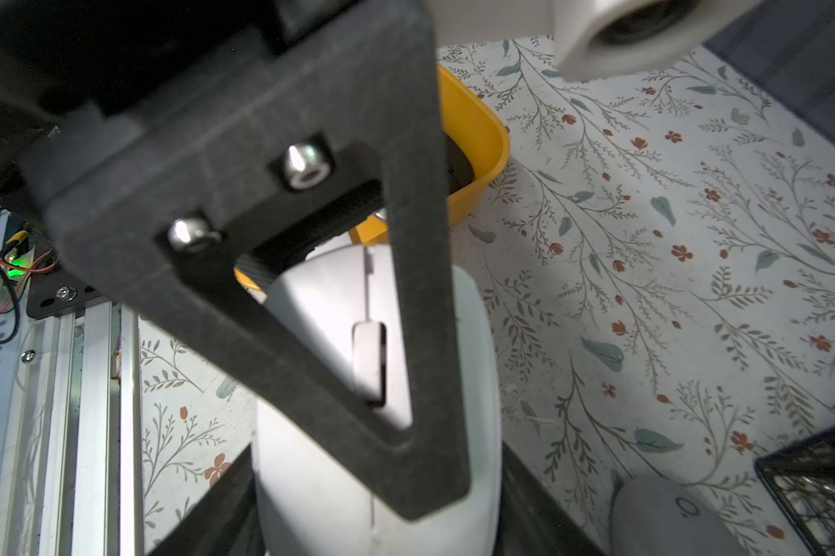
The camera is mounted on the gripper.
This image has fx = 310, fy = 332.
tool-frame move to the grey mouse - Right 16.2 cm, then down 11.2 cm, then forward 4.1 cm
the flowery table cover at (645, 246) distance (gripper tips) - 31.2 cm
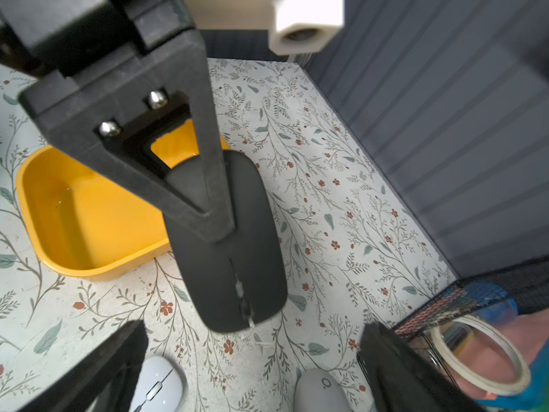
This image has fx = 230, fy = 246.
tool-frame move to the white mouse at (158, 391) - Left 9.8 cm, then down 16.7 cm, then forward 6.2 cm
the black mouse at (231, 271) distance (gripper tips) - 3.9 cm
